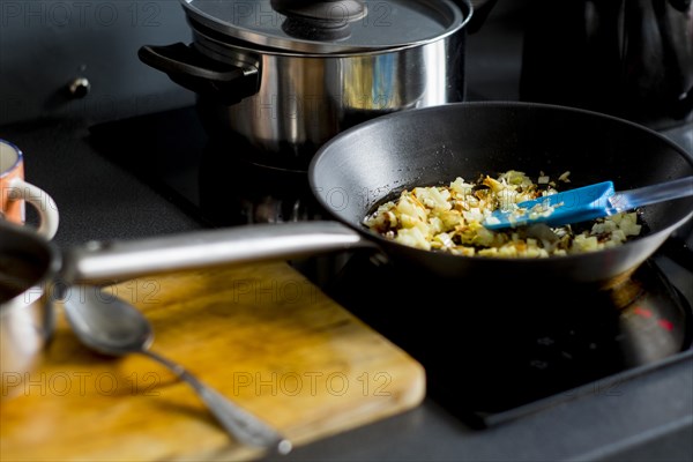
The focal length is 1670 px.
Operator: Estimate the actual length of the pot handle at 207,251. I need it in centimetres. Use a full sentence.
Robot: The physical length of the pot handle at 207,251 comes to roughly 17.6 cm.
Operator: I want the one farther from the camera, the blue silicone spatula at 588,205 or the pot handle at 207,251. Use a full sentence.
Robot: Of the blue silicone spatula at 588,205 and the pot handle at 207,251, the camera is farther from the blue silicone spatula.
Operator: Any idea how far the metal spoon at 138,338 is from the pot handle at 207,251 (centimetres)? Use a full sentence.
Robot: The Euclidean distance from the metal spoon at 138,338 to the pot handle at 207,251 measures 7.9 cm.
